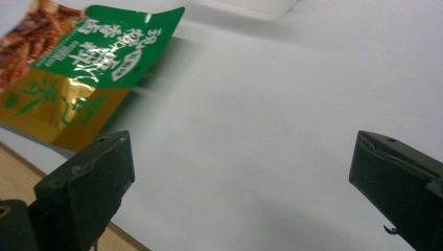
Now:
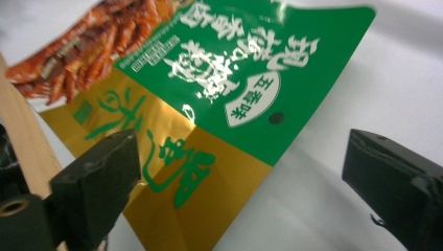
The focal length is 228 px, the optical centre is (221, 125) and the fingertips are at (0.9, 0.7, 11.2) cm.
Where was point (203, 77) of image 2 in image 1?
[97, 61]
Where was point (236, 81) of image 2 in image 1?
[118, 59]
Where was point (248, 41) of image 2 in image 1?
[123, 36]
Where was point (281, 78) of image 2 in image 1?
[142, 51]
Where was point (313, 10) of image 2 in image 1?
[163, 13]
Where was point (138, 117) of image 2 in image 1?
[54, 92]
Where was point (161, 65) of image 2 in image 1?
[67, 59]
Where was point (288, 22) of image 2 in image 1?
[148, 22]
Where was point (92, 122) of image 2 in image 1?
[20, 104]
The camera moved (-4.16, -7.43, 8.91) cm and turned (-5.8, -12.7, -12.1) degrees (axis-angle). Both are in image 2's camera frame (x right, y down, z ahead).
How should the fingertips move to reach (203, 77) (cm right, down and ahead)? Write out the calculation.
In image 1: (97, 61)
Lens distortion: small
Without the rotation = (97, 61) rotated by (5.8, 12.7, 12.1) degrees = (170, 23)
Parallax in y = 23 - 77 = -54 px
Pixels from centre = 23 - 125 = -102 px
Depth = (focal length * move down - pixels from centre * move ahead) / parallax = (228 * (-7.43) - (-102) * 8.91) / (-54) = (-1694.04 - (-908.82)) / (-54) = -785.22 / (-54) = 14.5 cm
Right of the camera = (x - centre x) * depth / focal length = (203 - 221) * 14.5 / 228 = -1.1 cm
Down from the camera = (y - centre y) * depth / focal length = (77 - 125) * 14.5 / 228 = -3.1 cm
Offset = (right, down, depth) - fingertips = (-1.1, -3.1, 14.5) - (0.9, 0.7, 11.2) = (-2.0, -3.8, 3.3) cm
Between the fingers? no
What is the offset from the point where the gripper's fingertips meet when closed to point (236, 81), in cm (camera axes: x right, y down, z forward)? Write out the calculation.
In image 1: (118, 59)
Lens distortion: small
Without the rotation = (118, 59) rotated by (5.8, 12.7, 12.1) degrees = (189, 24)
Parallax in y = 24 - 81 = -57 px
Pixels from centre = 24 - 125 = -101 px
Depth = (focal length * move down - pixels from centre * move ahead) / parallax = (228 * (-7.43) - (-101) * 8.91) / (-57) = (-1694.04 - (-899.91)) / (-57) = -794.13 / (-57) = 13.9 cm
Right of the camera = (x - centre x) * depth / focal length = (236 - 221) * 13.9 / 228 = 0.9 cm
Down from the camera = (y - centre y) * depth / focal length = (81 - 125) * 13.9 / 228 = -2.7 cm
Offset = (right, down, depth) - fingertips = (0.9, -2.7, 13.9) - (0.9, 0.7, 11.2) = (0.0, -3.4, 2.7) cm
Between the fingers? no
